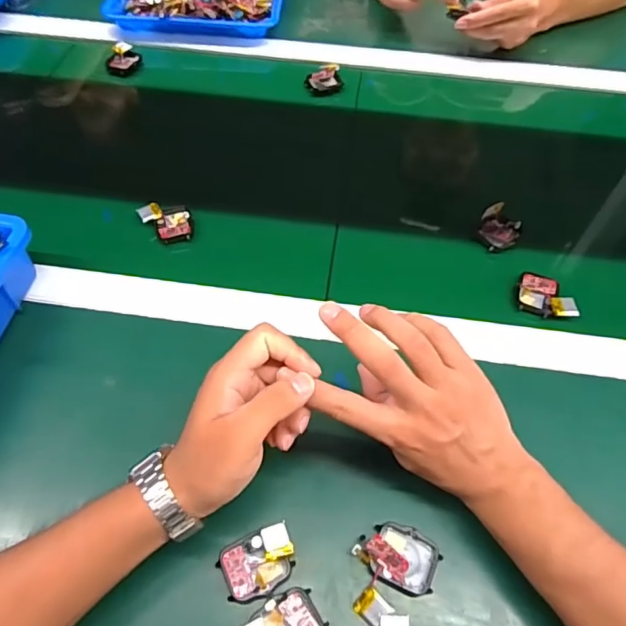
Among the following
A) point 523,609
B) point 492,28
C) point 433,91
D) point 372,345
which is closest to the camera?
point 372,345

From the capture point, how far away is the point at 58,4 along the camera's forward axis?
0.789 m

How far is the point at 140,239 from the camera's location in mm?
514

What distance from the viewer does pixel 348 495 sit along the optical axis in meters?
0.389

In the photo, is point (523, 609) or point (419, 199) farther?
point (419, 199)

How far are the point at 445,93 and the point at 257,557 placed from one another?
0.685 metres

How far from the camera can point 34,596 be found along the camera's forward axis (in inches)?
11.01

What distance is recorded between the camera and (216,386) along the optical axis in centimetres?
30.6

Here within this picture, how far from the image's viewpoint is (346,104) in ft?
2.165

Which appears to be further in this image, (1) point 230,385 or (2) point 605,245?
(2) point 605,245

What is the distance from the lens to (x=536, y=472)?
1.089ft

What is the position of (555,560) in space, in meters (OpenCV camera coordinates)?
(0.146, 0.149, 0.307)

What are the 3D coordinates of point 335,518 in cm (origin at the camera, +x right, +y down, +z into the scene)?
(1.6, 15.2, 37.8)

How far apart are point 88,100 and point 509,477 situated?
1.135m

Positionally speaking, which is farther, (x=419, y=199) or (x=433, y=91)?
(x=419, y=199)

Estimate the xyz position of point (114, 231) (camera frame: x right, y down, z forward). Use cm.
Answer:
(-20.3, -8.3, 52.0)

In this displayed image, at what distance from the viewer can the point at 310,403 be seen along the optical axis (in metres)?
0.317

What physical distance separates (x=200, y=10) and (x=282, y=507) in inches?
25.57

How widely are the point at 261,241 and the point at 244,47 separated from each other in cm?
34.0

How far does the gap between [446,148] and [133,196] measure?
2.614ft

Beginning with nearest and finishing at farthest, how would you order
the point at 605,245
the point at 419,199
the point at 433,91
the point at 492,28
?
the point at 492,28
the point at 433,91
the point at 605,245
the point at 419,199

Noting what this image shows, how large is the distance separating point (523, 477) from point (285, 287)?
30.5 cm

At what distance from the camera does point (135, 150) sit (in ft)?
4.187
